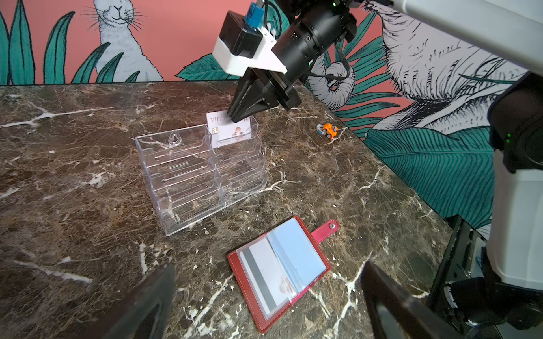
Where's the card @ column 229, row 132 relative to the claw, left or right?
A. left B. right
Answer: A
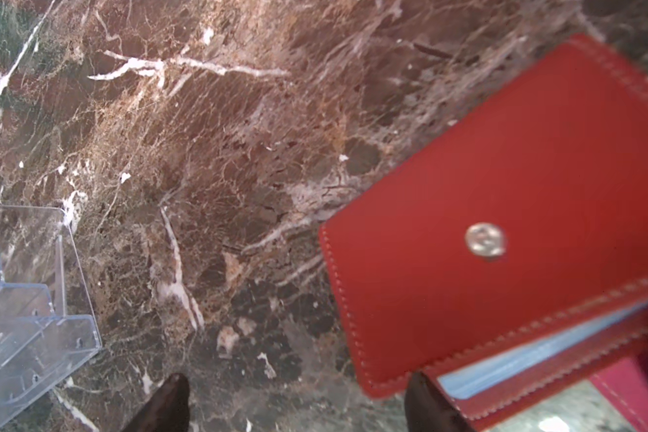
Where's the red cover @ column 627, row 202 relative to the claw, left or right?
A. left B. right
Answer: B
